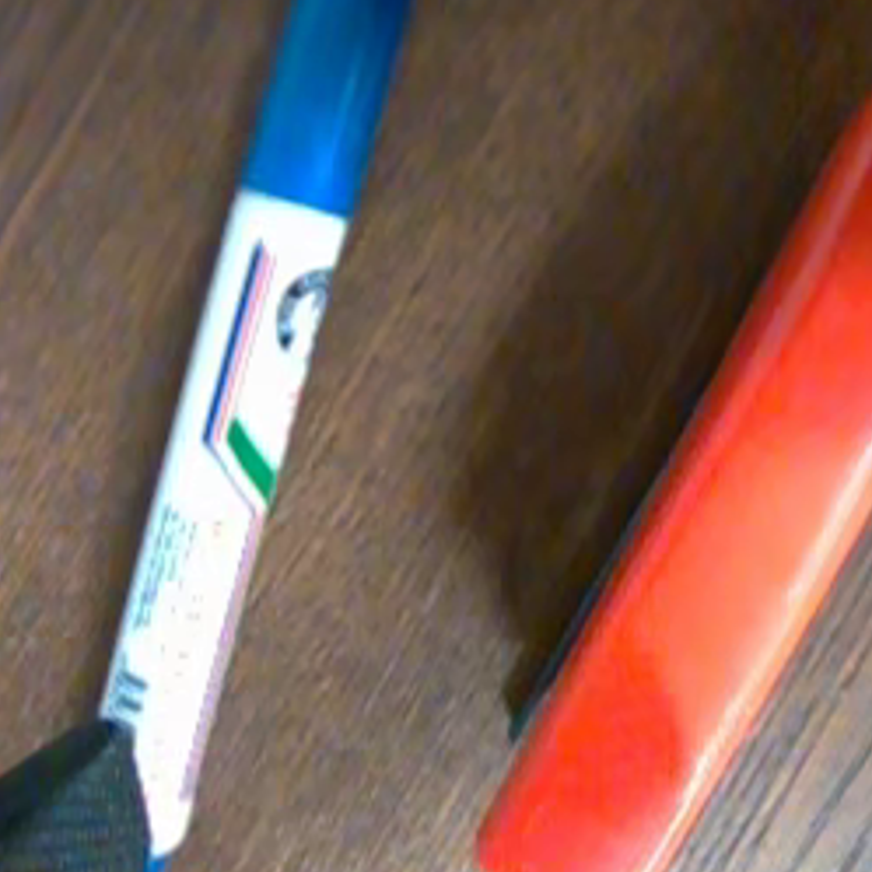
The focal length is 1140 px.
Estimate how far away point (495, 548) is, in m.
0.165
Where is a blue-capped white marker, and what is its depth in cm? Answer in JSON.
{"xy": [320, 110], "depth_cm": 14.7}
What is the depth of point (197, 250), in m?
0.163
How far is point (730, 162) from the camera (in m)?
0.156
